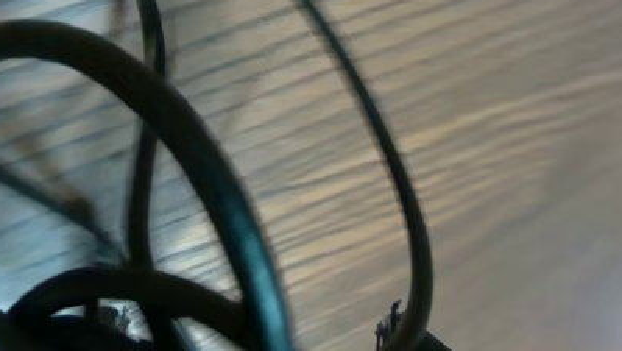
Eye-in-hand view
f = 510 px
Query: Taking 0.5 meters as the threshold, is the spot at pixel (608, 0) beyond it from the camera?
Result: no
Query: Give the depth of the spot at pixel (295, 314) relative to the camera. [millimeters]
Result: 211 millimeters
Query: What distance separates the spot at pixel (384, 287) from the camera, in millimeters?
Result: 240 millimeters
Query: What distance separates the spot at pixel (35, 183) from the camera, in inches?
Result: 5.0 inches
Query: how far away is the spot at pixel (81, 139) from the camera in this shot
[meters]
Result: 0.132 meters
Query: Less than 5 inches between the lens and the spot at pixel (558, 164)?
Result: no
